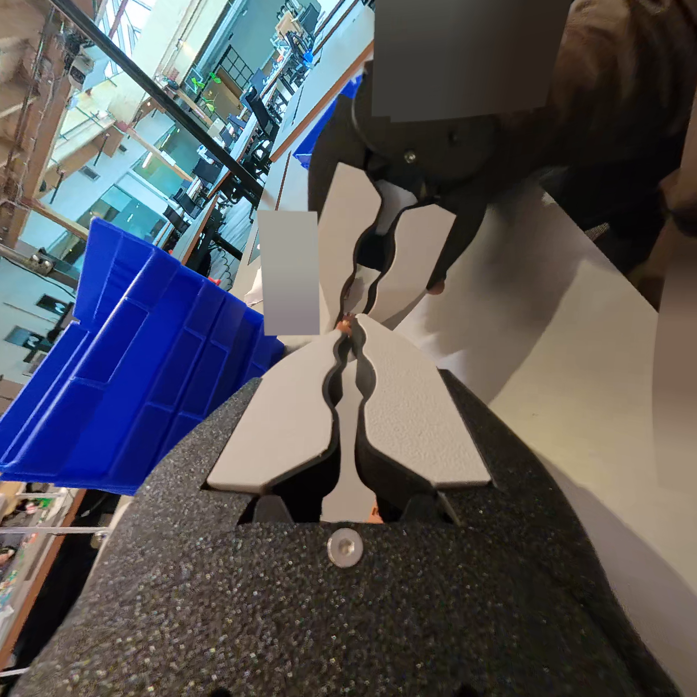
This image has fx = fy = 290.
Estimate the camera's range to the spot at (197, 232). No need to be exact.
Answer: 238 cm
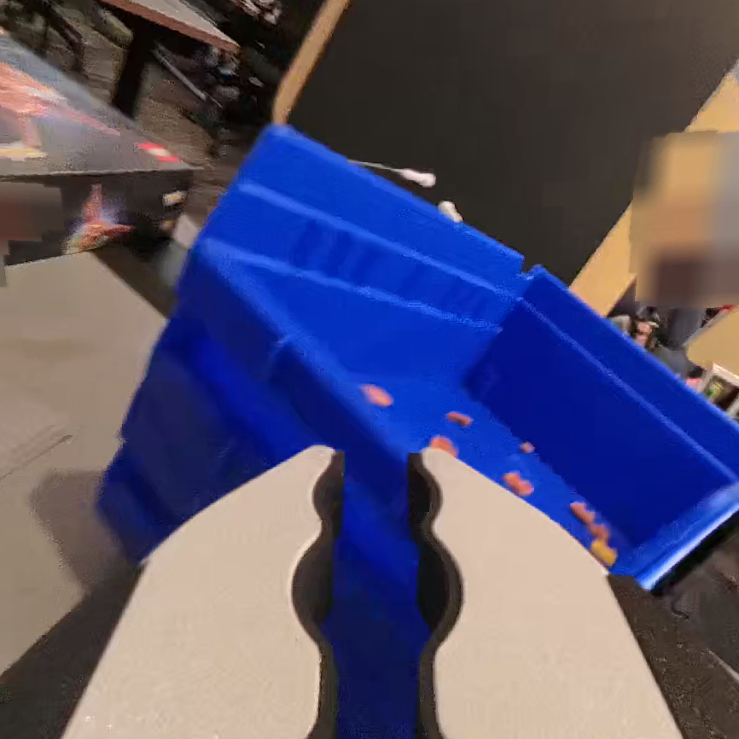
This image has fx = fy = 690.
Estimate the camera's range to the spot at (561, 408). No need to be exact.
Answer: 48 cm
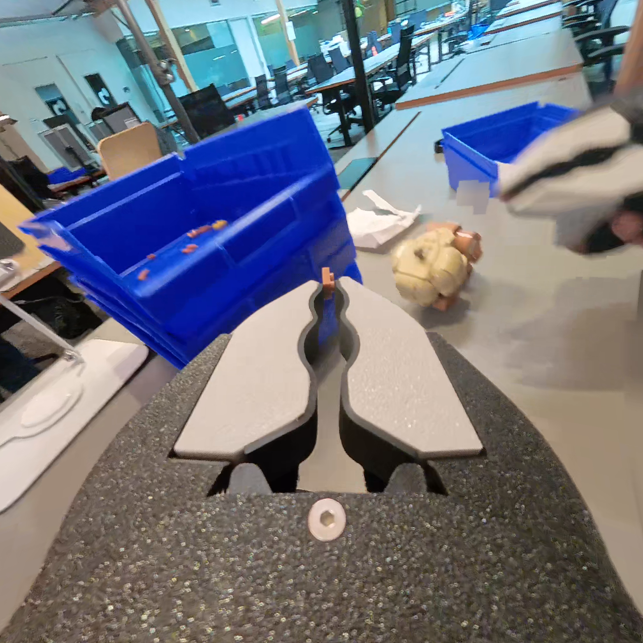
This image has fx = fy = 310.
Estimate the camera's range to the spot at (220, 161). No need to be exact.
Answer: 38 cm
